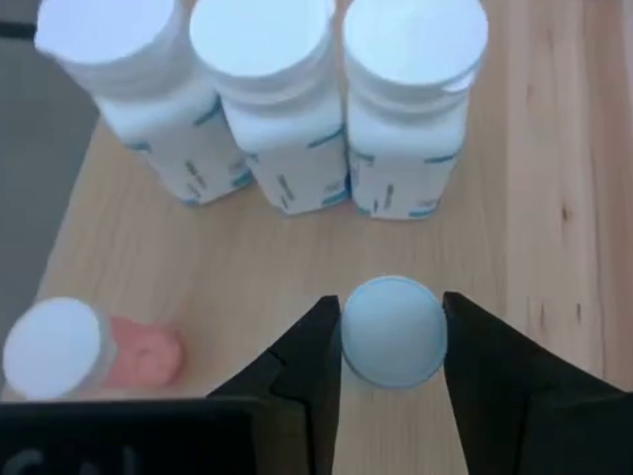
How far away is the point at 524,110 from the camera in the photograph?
0.361 metres

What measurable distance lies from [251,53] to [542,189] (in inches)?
11.69

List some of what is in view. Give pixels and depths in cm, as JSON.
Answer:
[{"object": "small pale blue-capped bottle", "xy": [392, 329], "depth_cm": 10.7}, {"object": "reddish cap", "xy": [87, 346], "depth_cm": 11.6}]

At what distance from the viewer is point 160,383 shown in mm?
168

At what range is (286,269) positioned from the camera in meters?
0.181

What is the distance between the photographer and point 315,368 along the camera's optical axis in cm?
7.4

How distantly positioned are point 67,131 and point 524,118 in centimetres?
137.1

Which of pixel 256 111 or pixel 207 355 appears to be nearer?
pixel 256 111

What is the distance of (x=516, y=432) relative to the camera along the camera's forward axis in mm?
64

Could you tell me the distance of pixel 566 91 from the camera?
1.191 feet

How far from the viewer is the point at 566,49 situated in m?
0.377

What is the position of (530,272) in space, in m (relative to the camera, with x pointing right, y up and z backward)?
(0.164, -0.027, -0.315)

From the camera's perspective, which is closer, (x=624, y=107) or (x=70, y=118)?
(x=624, y=107)

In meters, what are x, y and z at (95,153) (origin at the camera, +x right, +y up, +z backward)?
(-0.104, 0.040, -0.209)

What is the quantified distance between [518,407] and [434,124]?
0.085m

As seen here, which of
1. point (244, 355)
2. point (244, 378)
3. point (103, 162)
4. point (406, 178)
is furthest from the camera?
point (103, 162)

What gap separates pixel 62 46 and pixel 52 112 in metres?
1.481

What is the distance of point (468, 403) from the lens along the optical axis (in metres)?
0.084
